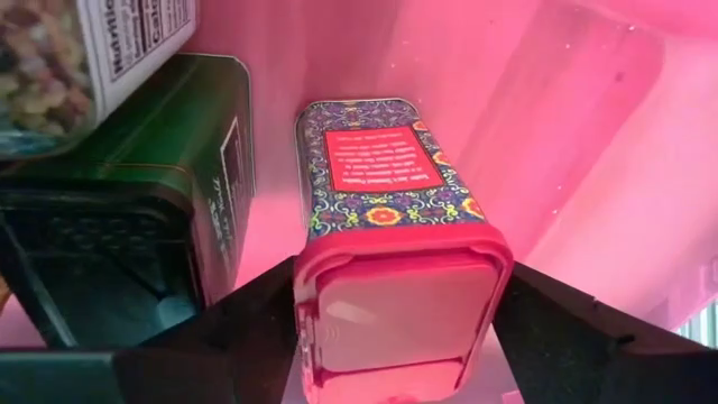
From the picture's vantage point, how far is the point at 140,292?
68 mm

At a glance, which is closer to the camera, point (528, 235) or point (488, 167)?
point (488, 167)

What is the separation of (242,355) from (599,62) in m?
0.16

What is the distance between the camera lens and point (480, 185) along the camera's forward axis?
16.5 cm

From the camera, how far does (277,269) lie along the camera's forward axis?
93mm

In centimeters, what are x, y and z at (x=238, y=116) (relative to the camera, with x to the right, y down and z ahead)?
(-3.7, -2.6, 10.8)

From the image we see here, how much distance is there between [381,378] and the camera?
0.09m

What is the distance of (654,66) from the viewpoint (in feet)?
0.46

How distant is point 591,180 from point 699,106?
5.1 centimetres

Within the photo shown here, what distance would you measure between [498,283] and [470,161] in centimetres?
8.5

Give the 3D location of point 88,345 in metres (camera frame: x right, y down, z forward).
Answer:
(-0.057, 0.029, 0.074)

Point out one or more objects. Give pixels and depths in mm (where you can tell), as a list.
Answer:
- labelled jar [91, 56]
- dark green tin [147, 213]: 58 mm
- spice tin [381, 178]: 92 mm

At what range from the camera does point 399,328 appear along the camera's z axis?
0.08 m

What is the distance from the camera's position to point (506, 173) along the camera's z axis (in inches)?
6.42

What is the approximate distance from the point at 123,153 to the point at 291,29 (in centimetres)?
7.3

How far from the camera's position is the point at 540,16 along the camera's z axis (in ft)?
0.41

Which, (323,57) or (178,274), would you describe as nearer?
(178,274)

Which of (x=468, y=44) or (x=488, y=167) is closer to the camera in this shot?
(x=468, y=44)
